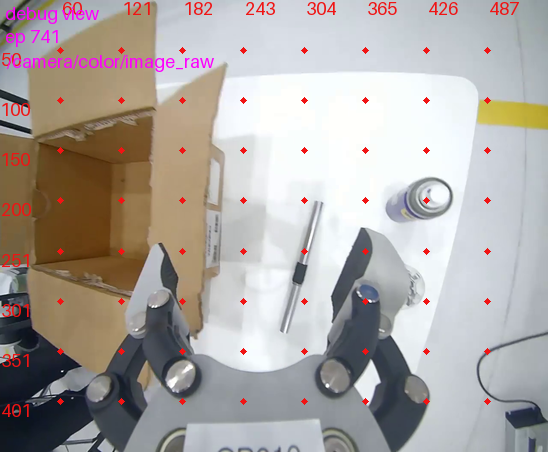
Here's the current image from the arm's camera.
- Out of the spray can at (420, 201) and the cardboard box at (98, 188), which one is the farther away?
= cardboard box
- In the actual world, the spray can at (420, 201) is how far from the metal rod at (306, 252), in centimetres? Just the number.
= 17.5
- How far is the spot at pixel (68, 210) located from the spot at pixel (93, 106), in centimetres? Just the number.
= 26.1
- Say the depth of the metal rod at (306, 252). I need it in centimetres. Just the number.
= 33.5
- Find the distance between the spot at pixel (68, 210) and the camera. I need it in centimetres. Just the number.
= 40.7
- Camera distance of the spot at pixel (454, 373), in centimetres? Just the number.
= 67.9
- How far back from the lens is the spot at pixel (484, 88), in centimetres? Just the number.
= 69.4
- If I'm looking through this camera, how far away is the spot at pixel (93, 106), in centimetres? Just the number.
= 26.4
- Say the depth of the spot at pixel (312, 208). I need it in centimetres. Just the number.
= 33.7
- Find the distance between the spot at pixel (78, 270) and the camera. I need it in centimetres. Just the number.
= 35.5
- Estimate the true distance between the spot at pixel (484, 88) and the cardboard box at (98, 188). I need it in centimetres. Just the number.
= 130.3
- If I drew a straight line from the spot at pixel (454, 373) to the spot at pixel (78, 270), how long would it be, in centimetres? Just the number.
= 113.7
